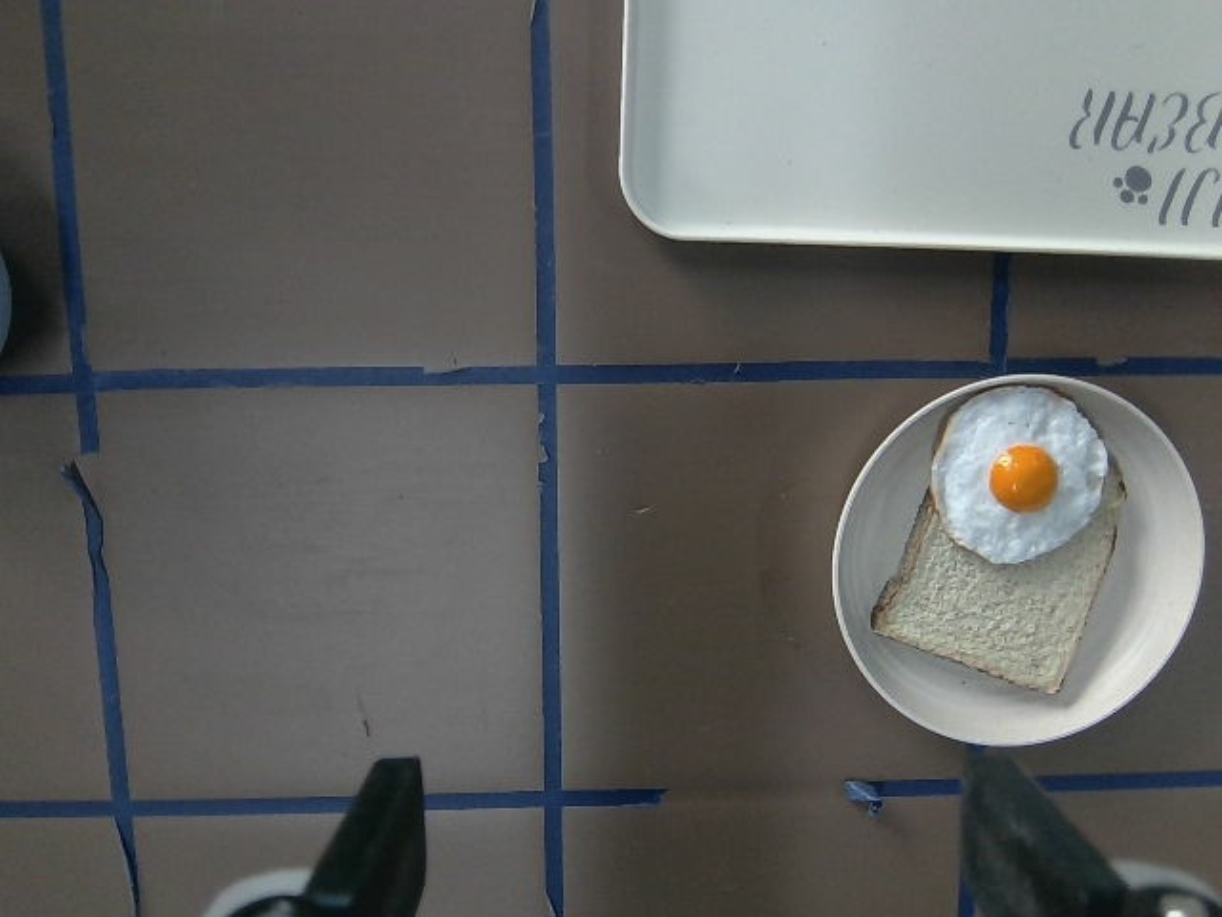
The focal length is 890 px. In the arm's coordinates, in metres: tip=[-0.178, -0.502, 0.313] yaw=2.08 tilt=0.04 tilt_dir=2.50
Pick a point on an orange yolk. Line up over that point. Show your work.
Orange yolk: at (1024, 469)
Going straight down, the gripper lands at: (621, 512)
Error right in the picture ≈ 0.202 m
Error up in the picture ≈ 0.023 m
Picture right, in the arm's axes = (cos(yaw), sin(yaw)) = (cos(2.08), sin(2.08)) = (-0.487, 0.873)
Picture up, in the arm's axes = (-sin(yaw), cos(yaw)) = (-0.873, -0.487)
Move = error right × picture right + error up × picture up = 0.202 × (-0.487, 0.873) + 0.023 × (-0.873, -0.487) = (-0.118, 0.165) m
Goal = tip + move = (-0.178, -0.502) + (-0.118, 0.165) = (-0.296, -0.337) m
Length of the move = √((-0.118)² + 0.165²) = 0.203 m
Lined up before the move (within 0.02 m)? 0.203 ≥ 0.02, so no
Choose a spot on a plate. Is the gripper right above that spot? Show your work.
Plate: at (1142, 606)
Going straight down, the gripper lands at: (621, 512)
Error right in the picture ≈ 0.281 m
Error up in the picture ≈ -0.057 m
Picture right, in the arm's axes = (cos(yaw), sin(yaw)) = (cos(2.08), sin(2.08)) = (-0.487, 0.873)
Picture up, in the arm's axes = (-sin(yaw), cos(yaw)) = (-0.873, -0.487)
Move = error right × picture right + error up × picture up = 0.281 × (-0.487, 0.873) + (-0.057) × (-0.873, -0.487) = (-0.087, 0.273) m
Goal = tip + move = (-0.178, -0.502) + (-0.087, 0.273) = (-0.265, -0.229) m
Length of the move = √((-0.087)² + 0.273²) = 0.287 m
Lined up (within 0.02 m)? 0.287 ≥ 0.02, so no
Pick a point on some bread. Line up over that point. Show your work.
Bread: at (1003, 619)
Going straight down, the gripper lands at: (621, 512)
Error right in the picture ≈ 0.202 m
Error up in the picture ≈ -0.061 m
Picture right, in the arm's axes = (cos(yaw), sin(yaw)) = (cos(2.08), sin(2.08)) = (-0.487, 0.873)
Picture up, in the arm's axes = (-sin(yaw), cos(yaw)) = (-0.873, -0.487)
Move = error right × picture right + error up × picture up = 0.202 × (-0.487, 0.873) + (-0.061) × (-0.873, -0.487) = (-0.045, 0.206) m
Goal = tip + move = (-0.178, -0.502) + (-0.045, 0.206) = (-0.223, -0.296) m
Length of the move = √((-0.045)² + 0.206²) = 0.211 m
Lined up before the move (within 0.02 m)? 0.211 ≥ 0.02, so no
